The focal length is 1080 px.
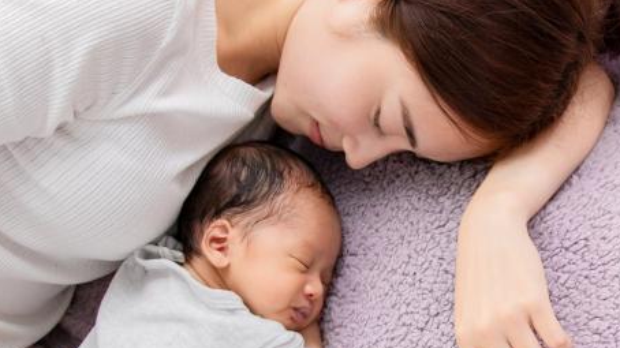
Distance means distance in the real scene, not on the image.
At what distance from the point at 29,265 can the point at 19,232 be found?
0.05 metres

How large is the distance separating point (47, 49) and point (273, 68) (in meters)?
0.28

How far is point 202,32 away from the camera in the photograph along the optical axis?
1.07m

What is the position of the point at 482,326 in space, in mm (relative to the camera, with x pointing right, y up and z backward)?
(154, -137, -954)

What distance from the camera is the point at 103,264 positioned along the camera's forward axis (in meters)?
1.22

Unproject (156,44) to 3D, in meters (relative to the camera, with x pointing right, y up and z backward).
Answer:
(-0.14, 0.12, -1.03)

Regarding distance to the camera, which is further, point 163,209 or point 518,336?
point 163,209

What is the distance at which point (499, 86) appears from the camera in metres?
1.01

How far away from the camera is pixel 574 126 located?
112cm

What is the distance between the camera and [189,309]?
108cm

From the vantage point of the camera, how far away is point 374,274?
1142 millimetres

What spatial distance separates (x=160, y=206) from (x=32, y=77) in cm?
22

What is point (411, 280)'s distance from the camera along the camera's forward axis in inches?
43.4

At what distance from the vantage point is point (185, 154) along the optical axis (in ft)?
3.69

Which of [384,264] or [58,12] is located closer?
[58,12]

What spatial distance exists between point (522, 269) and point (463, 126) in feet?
0.51

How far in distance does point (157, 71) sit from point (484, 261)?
364 millimetres

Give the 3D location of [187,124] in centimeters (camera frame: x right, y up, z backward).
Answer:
(-12, 5, -110)

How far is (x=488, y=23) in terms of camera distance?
39.0 inches

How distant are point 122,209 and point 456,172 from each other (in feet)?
1.14
